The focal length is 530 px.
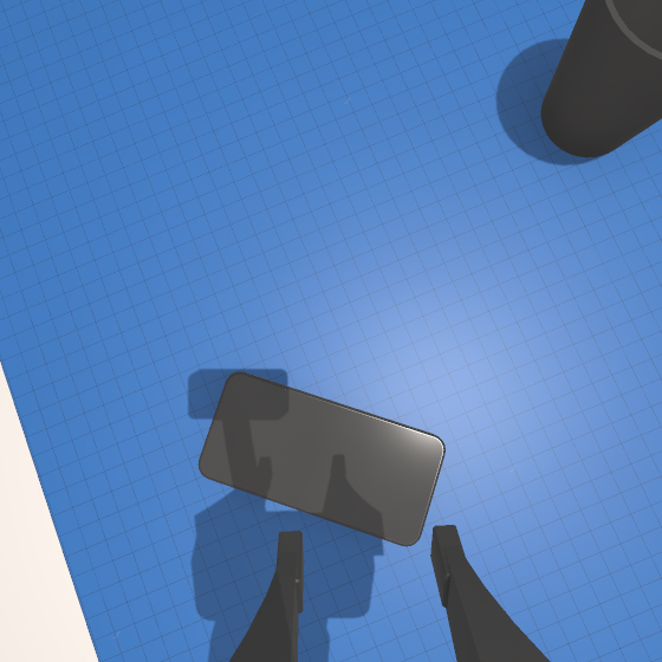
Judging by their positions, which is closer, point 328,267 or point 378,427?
point 378,427

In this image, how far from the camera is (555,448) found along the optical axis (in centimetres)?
32.2

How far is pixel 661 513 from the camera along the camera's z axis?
0.315m

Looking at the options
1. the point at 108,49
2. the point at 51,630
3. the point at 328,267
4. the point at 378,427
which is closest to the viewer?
the point at 378,427

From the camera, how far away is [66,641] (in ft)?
3.641

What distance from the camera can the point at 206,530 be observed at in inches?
12.81

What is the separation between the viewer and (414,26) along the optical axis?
1.180 feet

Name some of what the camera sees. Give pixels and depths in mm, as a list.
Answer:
- cup (607, 78): 261 mm
- phone (323, 458): 319 mm

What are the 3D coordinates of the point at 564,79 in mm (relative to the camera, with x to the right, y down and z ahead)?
(132, -142, 297)

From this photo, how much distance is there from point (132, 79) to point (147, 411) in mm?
228

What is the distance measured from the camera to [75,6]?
14.66 inches

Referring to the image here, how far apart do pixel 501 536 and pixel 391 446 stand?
85 millimetres

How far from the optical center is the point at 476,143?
348 mm

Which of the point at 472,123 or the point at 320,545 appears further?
the point at 472,123

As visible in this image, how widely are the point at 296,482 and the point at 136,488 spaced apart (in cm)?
10.2

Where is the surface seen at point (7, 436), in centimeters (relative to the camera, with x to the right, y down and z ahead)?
(-71.7, 23.4, 116.7)

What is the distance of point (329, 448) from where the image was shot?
32.0cm

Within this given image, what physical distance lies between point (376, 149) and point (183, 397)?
206 millimetres
